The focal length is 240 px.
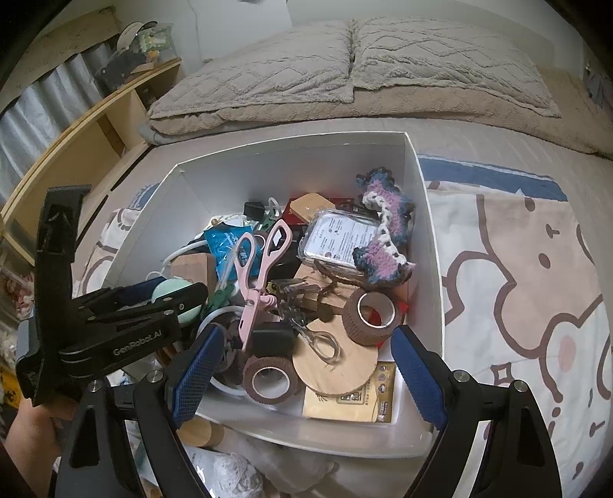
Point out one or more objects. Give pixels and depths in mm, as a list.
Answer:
- grey-beige pillows (344, 61): 460 mm
- white rectangular box (428, 238): 137 mm
- pink scissors (260, 276): 206 mm
- pale round wooden disc (344, 368): 162 mm

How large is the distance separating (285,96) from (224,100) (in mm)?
195

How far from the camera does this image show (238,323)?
0.194 meters

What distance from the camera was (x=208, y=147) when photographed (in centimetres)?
57.3

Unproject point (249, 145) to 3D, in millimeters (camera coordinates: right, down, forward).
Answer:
(-70, -138, 246)

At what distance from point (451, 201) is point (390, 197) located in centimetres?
12.0

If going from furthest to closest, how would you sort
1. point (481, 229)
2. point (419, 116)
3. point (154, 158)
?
point (154, 158), point (419, 116), point (481, 229)

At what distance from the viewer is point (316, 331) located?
0.602ft

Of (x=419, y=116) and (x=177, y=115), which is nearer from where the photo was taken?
(x=419, y=116)

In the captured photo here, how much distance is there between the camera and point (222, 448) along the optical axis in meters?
0.171

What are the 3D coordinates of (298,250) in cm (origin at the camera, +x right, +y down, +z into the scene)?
(-1.0, -1.3, 22.6)

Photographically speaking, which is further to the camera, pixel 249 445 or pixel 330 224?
pixel 330 224

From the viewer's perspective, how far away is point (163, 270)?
266 millimetres

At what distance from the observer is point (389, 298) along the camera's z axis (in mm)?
168

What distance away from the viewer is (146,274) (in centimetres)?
24.6

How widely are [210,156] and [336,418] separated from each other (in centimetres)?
31.7

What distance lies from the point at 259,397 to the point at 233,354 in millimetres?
41

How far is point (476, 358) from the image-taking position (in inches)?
6.65
